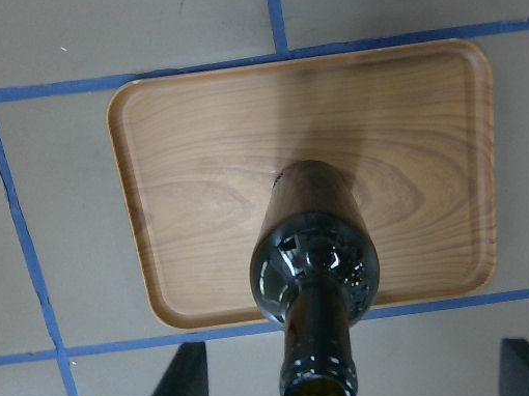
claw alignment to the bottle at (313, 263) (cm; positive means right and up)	[-1.2, 0.6]
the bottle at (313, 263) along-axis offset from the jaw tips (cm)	8.3
